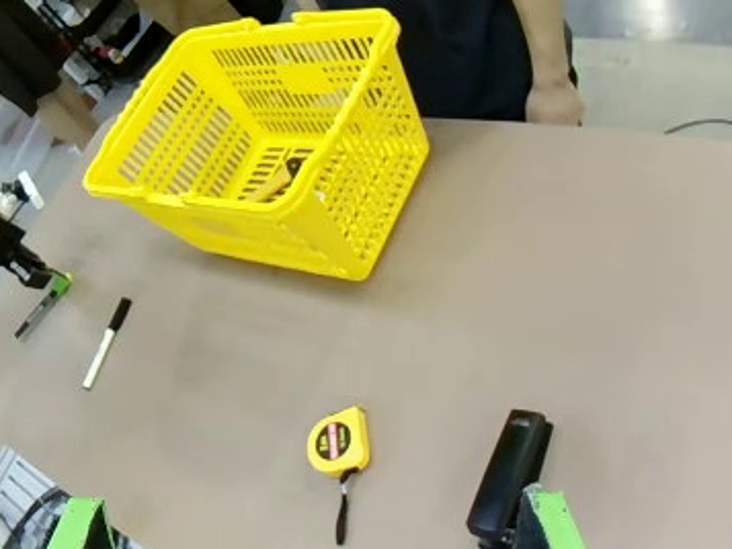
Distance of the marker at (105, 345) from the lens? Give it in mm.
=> It's 971 millimeters away.
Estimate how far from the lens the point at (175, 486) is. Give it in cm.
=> The depth is 77.9 centimeters.
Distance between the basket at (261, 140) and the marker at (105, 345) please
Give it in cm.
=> Around 34.9 centimeters, point to point.
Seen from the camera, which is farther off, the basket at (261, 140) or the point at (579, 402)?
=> The basket at (261, 140) is more distant.
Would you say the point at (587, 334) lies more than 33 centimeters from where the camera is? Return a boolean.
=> True
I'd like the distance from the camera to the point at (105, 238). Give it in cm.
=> Around 111.0 centimeters.
